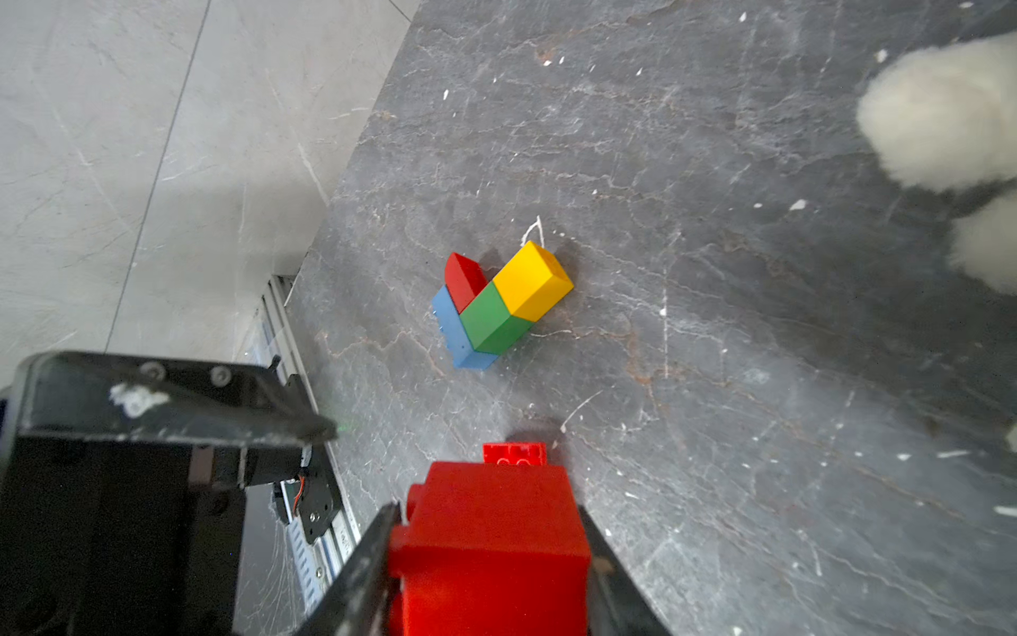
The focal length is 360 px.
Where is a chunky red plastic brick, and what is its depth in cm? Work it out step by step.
Location: (489, 512)
Edges: (390, 539), (588, 539)
Size in the image = 588 - 390 = 198 px
Real size ≈ 4.5 cm
Depth = focal length × real size / size in the image = 360 × 4.5 / 198 = 8.2 cm
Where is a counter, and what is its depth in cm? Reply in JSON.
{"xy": [716, 329], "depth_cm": 19.1}
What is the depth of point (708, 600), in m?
0.177
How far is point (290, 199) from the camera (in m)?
0.573
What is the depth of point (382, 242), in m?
0.415
